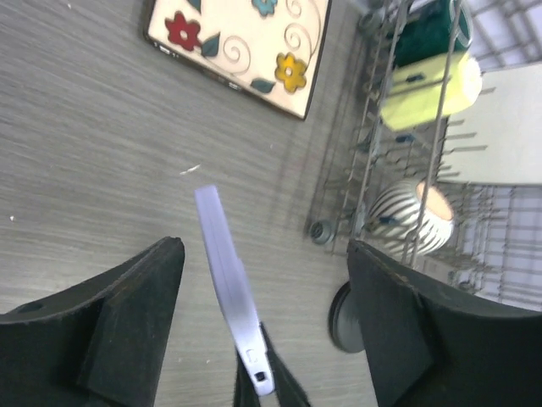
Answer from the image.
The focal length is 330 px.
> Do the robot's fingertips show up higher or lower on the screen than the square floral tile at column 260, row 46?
Lower
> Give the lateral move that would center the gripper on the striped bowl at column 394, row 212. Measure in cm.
15.3 cm to the right
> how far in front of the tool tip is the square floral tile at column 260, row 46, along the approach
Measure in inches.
12.2 in
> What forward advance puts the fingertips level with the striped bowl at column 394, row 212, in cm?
16.8 cm
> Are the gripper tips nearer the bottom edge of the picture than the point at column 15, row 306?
No
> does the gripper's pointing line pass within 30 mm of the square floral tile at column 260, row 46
No
